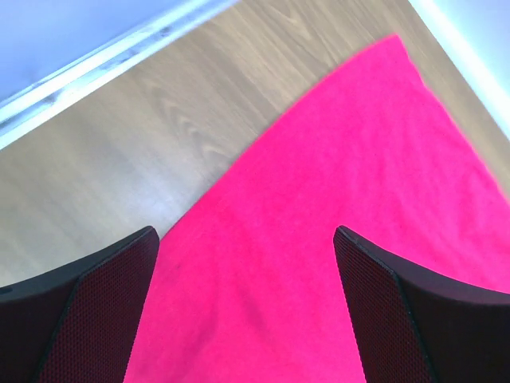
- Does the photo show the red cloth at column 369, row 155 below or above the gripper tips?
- Above.
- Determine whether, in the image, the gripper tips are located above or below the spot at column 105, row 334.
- Above.
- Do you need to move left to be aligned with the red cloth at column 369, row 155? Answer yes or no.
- No.
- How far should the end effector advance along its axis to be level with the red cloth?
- About 158 mm.
